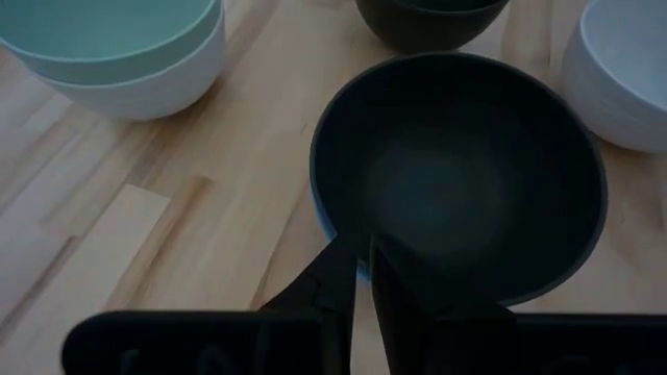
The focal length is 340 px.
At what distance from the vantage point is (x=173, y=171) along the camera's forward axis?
10.89 inches

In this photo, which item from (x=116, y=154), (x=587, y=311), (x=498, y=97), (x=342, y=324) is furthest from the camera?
(x=116, y=154)

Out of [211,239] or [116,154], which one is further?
[116,154]

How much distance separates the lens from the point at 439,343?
5.5 centimetres

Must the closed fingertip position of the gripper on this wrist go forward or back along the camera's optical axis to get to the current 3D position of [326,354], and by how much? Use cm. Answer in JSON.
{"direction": "back", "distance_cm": 6.8}

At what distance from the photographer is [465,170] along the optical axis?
0.23 m

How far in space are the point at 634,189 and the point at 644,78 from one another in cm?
12.0

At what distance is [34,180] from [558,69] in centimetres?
49.4

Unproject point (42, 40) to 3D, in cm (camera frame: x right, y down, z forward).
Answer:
(-22.3, -11.5, 25.4)

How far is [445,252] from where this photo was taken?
207 millimetres

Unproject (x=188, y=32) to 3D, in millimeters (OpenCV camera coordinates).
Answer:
(-99, -106, 224)

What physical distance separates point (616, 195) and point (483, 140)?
153mm

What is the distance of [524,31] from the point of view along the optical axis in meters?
0.38

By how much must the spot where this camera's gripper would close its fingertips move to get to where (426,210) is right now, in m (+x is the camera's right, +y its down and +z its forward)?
(0.049, -0.006, 0.111)

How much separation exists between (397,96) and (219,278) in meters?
0.17

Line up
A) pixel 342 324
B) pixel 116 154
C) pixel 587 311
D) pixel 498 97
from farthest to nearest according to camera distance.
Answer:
1. pixel 116 154
2. pixel 587 311
3. pixel 498 97
4. pixel 342 324

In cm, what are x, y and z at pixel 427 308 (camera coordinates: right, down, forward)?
(1.6, 2.1, 6.0)

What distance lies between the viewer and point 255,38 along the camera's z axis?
356 mm

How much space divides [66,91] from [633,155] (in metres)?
0.46

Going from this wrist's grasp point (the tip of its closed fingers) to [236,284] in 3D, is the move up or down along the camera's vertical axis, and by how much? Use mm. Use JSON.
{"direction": "down", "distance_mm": 46}

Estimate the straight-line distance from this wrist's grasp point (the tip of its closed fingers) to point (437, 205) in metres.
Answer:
0.13

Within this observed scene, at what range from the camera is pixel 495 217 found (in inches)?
8.31

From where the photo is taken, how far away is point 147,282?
23.4 cm

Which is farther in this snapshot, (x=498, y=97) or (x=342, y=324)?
(x=498, y=97)

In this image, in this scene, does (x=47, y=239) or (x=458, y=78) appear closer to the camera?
(x=458, y=78)

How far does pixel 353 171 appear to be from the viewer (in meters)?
0.22

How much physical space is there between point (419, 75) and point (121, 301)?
24.8 centimetres
